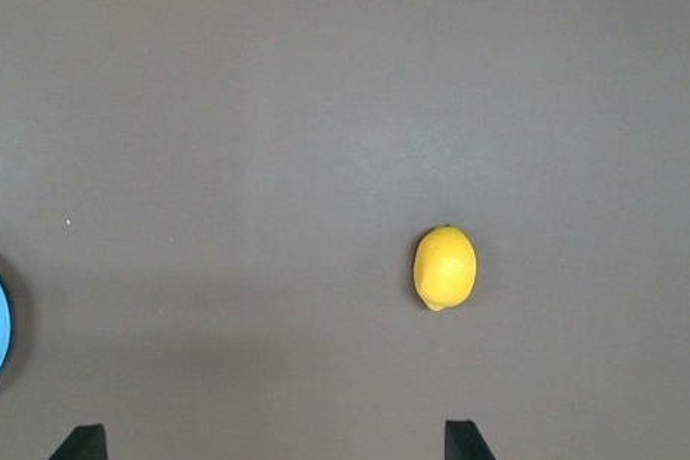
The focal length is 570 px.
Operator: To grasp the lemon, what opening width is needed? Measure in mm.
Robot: Around 64 millimeters.
